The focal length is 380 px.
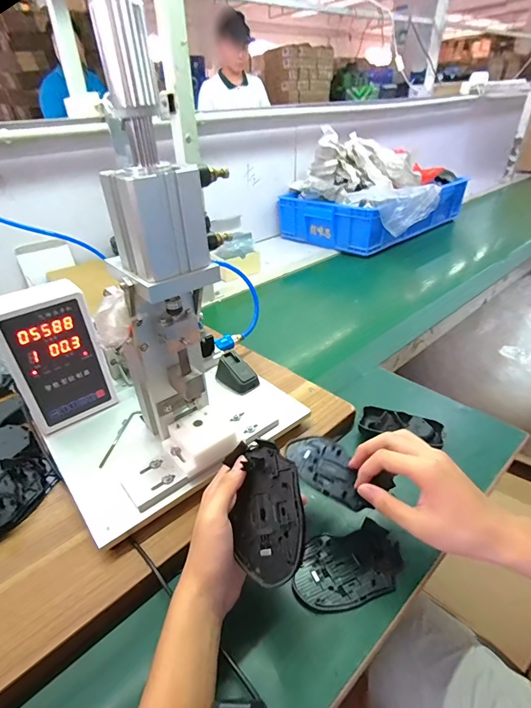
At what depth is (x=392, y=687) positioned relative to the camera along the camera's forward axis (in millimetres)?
450

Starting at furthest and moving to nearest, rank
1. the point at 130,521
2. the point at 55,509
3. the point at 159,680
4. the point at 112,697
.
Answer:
the point at 55,509 > the point at 130,521 > the point at 112,697 > the point at 159,680

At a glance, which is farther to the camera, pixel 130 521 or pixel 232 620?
pixel 232 620

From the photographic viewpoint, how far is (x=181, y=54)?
70.3 centimetres

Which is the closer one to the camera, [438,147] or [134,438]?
[134,438]

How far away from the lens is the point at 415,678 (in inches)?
17.09

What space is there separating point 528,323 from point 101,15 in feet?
4.406

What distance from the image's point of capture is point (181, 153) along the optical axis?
30.92 inches

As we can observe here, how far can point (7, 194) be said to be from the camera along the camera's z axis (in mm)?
820

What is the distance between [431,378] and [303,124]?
3.165 feet

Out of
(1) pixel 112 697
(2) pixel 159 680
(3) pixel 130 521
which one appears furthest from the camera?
(3) pixel 130 521

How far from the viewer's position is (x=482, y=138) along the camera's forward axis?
203.5cm

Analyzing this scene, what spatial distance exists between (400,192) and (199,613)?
3.747ft

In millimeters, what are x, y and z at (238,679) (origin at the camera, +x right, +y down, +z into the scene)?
(-22, 271, 301)

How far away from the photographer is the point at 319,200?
4.072ft

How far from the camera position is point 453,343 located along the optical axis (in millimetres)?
1286

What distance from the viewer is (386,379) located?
2.174 ft

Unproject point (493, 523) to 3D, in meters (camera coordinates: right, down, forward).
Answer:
(0.199, 0.149, 0.333)

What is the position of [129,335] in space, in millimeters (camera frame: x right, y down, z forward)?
(-136, -18, 371)

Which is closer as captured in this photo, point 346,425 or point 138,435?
point 138,435

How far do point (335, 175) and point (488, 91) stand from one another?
1.292 m

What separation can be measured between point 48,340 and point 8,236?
562mm

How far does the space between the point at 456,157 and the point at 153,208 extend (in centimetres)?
241.6
